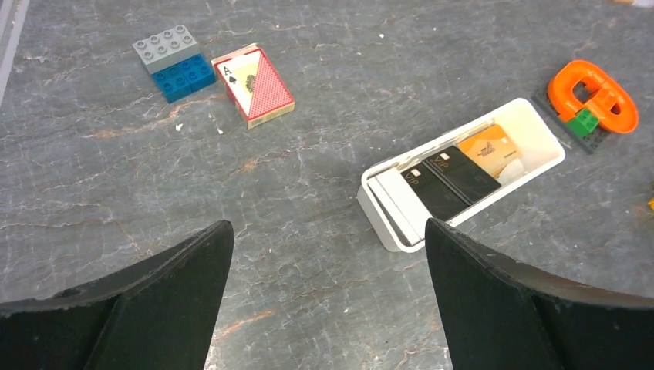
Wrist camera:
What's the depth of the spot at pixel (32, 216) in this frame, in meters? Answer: Around 0.334 m.
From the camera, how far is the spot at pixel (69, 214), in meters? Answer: Somewhere near 0.341 m.
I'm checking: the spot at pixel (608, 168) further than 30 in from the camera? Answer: No.
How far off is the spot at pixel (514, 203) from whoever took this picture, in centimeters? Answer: Roughly 45.9 cm.
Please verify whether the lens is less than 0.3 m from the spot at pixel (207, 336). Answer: Yes.
